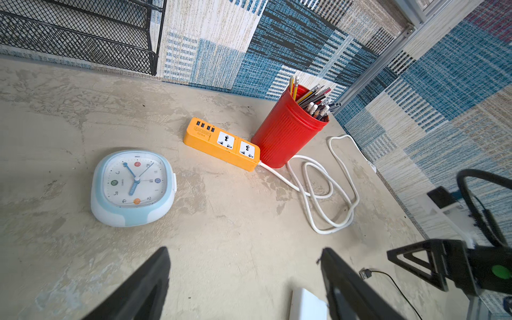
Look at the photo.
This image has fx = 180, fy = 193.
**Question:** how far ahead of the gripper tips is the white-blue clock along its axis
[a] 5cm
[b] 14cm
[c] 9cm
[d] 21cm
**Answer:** b

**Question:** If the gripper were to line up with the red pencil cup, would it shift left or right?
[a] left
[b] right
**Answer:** b

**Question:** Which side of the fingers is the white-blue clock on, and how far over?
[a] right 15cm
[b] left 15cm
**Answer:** b

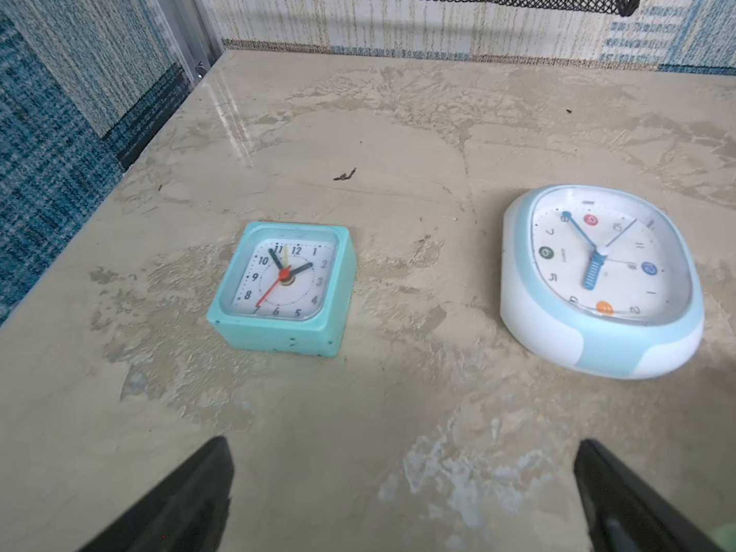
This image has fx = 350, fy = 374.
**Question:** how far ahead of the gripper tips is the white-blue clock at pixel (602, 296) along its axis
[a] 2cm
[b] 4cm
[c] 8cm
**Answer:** c

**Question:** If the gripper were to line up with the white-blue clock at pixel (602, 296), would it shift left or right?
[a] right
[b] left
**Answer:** a

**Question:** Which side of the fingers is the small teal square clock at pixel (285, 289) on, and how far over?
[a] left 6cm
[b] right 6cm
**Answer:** a

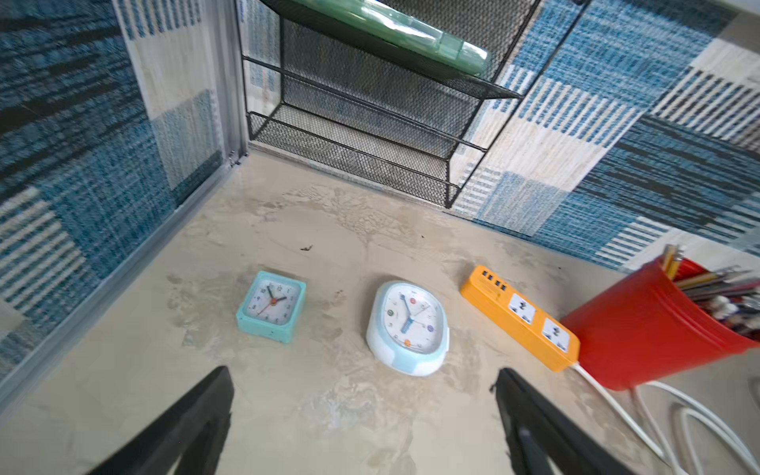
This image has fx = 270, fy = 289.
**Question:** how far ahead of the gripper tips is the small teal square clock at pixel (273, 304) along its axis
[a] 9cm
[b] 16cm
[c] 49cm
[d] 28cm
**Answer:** b

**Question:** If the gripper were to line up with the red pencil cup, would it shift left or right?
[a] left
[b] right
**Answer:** b

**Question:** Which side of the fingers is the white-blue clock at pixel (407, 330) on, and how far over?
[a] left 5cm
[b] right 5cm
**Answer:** b

